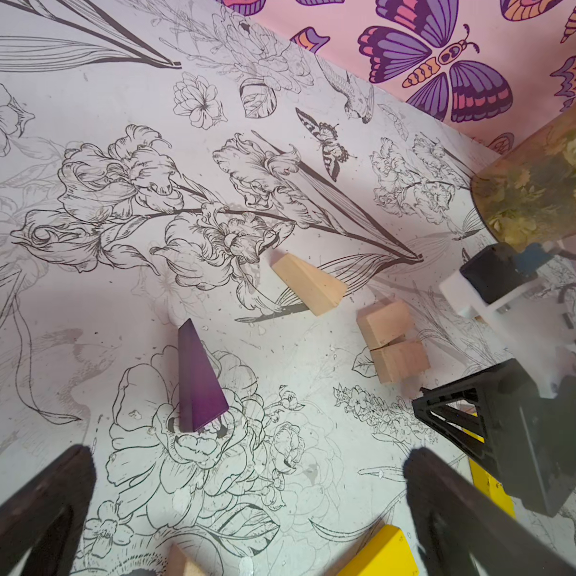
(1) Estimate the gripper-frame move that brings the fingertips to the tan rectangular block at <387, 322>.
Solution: Right 5.1 in, then down 3.4 in, then forward 7.8 in
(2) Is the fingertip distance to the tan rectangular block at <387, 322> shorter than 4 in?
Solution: No
